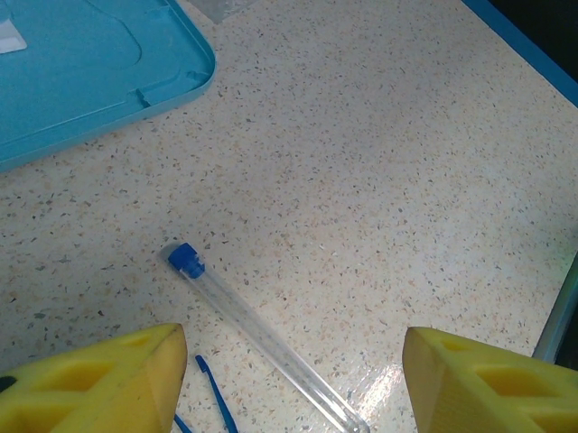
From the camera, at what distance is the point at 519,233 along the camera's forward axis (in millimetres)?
324

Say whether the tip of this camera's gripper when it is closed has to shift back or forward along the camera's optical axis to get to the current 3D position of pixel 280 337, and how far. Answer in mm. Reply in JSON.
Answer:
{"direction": "forward", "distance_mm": 125}

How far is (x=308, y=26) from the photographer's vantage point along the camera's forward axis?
349 millimetres

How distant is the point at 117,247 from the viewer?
0.212 meters

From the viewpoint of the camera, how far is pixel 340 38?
356 millimetres

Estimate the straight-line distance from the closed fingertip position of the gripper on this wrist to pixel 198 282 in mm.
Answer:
133

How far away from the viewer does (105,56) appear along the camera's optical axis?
256 mm

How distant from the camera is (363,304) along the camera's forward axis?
0.247 metres

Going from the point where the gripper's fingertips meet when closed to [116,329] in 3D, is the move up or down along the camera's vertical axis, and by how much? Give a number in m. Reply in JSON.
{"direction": "down", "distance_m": 0.029}

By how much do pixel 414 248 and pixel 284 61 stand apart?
0.657 feet

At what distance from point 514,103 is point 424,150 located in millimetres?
174

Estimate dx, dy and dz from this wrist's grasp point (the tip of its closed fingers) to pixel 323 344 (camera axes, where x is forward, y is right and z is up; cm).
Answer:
(13.4, 2.1, -4.9)

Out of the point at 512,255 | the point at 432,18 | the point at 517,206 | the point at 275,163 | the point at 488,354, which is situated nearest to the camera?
the point at 488,354

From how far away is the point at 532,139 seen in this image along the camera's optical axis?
0.391 metres

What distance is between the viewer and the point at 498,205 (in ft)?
1.082

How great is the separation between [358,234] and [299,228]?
0.158 feet

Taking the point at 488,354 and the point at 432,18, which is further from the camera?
the point at 432,18

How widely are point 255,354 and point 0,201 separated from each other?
0.174 meters

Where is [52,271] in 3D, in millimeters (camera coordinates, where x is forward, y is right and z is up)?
(196, -133, -31)

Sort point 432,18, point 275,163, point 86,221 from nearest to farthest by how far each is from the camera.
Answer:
1. point 86,221
2. point 275,163
3. point 432,18

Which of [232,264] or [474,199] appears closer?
[232,264]

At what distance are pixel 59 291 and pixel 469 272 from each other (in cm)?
29.1

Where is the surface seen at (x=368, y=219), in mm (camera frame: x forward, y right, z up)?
(277, 63, -3)

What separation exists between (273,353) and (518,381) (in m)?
0.163

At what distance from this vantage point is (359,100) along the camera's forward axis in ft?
1.080

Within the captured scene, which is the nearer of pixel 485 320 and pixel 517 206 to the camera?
pixel 485 320

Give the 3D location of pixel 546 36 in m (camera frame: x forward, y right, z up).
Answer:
(0.488, 0.361, 0.252)
